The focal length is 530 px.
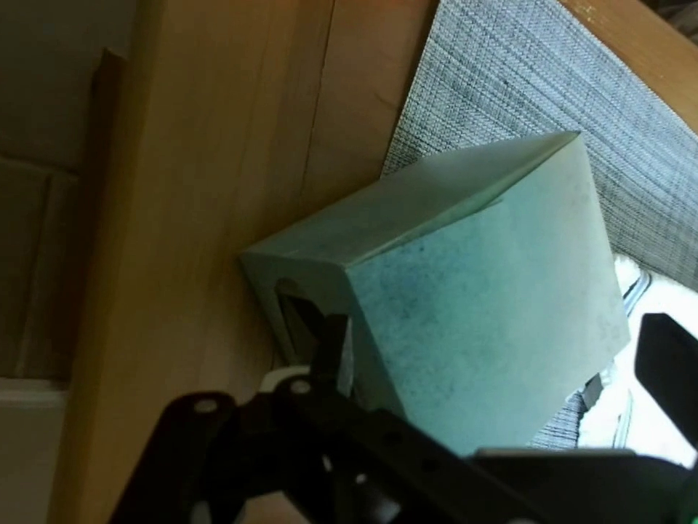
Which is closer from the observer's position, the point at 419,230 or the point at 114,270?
the point at 419,230

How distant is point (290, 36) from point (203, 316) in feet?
0.486

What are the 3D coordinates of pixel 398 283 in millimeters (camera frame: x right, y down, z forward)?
(17, 7, 180)

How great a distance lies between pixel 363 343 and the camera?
0.599 feet

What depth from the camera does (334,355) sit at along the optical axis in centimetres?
13.1

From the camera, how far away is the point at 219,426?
0.103 metres

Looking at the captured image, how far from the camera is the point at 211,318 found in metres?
0.268

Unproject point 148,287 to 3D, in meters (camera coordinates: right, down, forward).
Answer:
(-0.091, 0.012, 0.253)

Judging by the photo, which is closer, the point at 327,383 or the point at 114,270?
the point at 327,383

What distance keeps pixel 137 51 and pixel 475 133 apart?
199mm

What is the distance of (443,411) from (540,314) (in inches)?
2.35

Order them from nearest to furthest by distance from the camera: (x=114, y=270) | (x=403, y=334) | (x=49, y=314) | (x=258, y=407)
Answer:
(x=258, y=407)
(x=403, y=334)
(x=114, y=270)
(x=49, y=314)

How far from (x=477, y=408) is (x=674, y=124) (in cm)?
39.3

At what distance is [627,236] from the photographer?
1.414ft

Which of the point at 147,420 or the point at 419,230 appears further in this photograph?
the point at 147,420

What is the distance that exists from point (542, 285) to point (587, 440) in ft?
0.876

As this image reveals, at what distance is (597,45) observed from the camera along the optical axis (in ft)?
1.280

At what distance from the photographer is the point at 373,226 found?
20.6 centimetres

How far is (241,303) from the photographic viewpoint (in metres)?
0.275

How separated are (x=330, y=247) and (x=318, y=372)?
0.081 metres

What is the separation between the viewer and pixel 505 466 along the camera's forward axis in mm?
91

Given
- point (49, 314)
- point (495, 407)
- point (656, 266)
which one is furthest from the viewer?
point (49, 314)

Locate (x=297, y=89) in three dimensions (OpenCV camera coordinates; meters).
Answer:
(-0.027, -0.090, 0.281)
